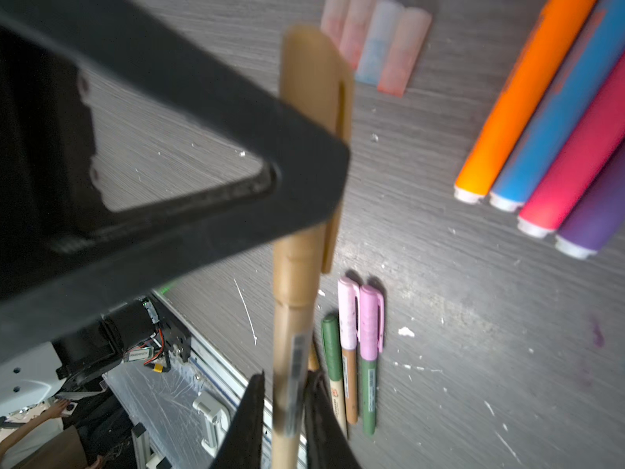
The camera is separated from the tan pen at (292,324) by 76 millimeters.
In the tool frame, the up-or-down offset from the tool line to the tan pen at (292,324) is 32 millimeters up.
